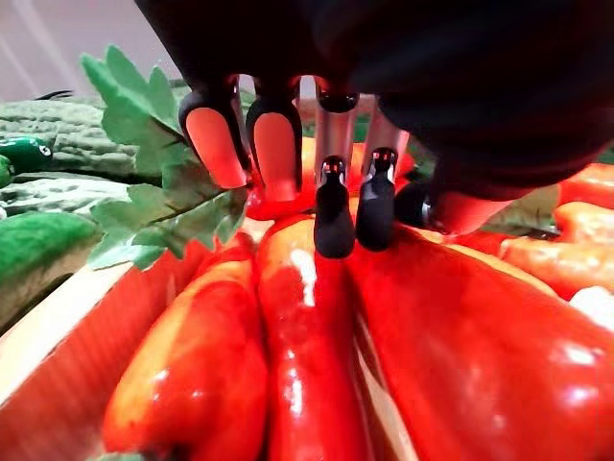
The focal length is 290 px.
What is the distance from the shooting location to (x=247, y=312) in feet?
0.317

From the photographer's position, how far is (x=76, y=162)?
0.736ft

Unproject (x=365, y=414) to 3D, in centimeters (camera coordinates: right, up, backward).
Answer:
(1.5, -5.3, -8.8)

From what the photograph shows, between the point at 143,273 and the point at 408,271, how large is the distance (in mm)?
95

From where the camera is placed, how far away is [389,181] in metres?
0.108

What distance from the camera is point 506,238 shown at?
148 millimetres

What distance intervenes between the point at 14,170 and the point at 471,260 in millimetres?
243

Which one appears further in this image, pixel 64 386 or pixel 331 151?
pixel 331 151

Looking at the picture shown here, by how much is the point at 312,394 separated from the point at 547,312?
2.40 inches

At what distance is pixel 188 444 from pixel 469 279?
7.8cm

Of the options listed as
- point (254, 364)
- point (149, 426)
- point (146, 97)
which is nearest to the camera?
point (149, 426)

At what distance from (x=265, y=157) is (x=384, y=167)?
44mm

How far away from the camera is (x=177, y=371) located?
6.8cm

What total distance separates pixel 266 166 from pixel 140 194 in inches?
2.07

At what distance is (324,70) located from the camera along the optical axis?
6.7 cm

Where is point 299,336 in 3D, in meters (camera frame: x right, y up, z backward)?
(-0.005, -0.032, -0.095)

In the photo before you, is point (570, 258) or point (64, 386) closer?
point (64, 386)

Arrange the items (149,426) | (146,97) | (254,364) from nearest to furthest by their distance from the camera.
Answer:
(149,426), (254,364), (146,97)

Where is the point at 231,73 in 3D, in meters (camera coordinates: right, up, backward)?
(-0.021, 0.042, -0.073)

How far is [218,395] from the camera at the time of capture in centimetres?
6.9

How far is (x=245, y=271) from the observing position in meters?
0.126

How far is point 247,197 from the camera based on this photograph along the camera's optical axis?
0.152 meters

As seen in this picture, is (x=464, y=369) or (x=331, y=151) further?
(x=331, y=151)
